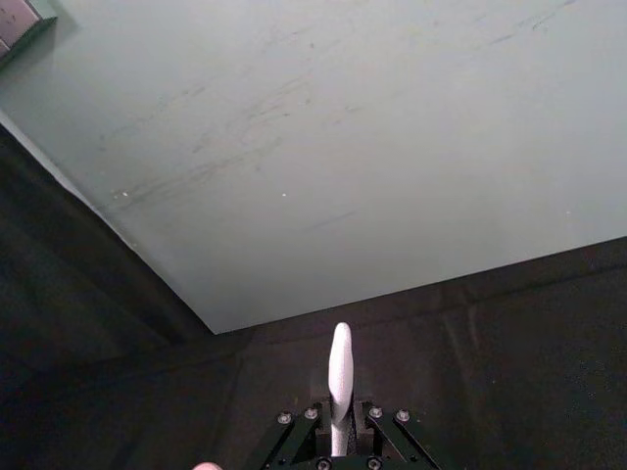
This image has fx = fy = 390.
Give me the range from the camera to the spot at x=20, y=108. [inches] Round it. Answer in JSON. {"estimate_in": 29}
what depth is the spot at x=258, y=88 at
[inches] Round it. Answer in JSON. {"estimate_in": 25}
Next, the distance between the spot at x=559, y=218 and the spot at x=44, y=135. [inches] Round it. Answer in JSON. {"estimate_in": 40}
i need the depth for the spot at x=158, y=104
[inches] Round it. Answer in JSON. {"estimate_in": 27}
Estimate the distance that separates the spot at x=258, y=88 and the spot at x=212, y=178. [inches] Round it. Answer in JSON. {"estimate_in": 8}
